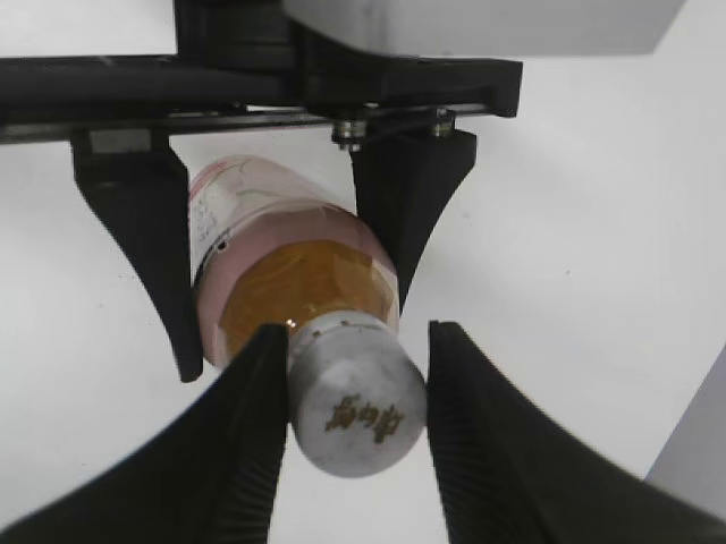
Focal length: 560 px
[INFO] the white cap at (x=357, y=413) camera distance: 112mm.
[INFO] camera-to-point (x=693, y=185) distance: 410mm.
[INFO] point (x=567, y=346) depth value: 411mm.
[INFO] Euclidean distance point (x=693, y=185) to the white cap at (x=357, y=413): 392mm.
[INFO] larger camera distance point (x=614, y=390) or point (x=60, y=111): Point (x=614, y=390).
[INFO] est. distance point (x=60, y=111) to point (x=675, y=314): 441mm.
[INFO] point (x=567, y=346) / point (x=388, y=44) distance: 378mm.
